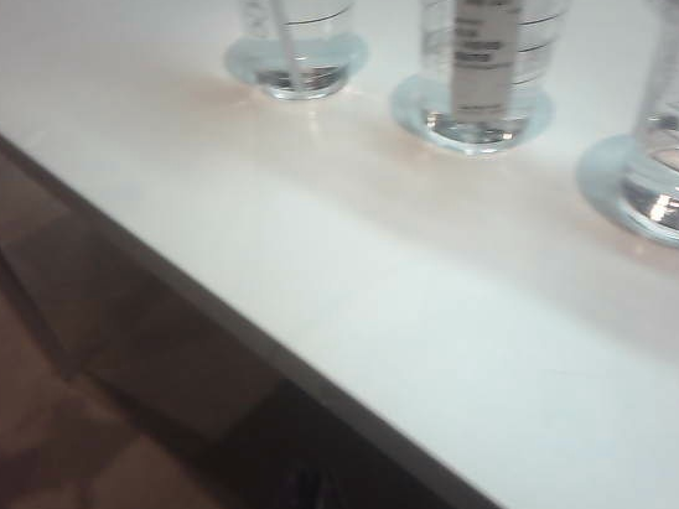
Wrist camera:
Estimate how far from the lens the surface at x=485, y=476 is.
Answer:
18.8 centimetres
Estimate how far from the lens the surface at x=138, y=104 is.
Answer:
37.0 centimetres
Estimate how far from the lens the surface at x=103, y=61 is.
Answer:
41.4 centimetres
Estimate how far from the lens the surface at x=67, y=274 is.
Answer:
126.9 centimetres
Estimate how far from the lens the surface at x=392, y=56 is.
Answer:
40.5 centimetres
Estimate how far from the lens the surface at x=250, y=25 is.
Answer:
35.9 centimetres
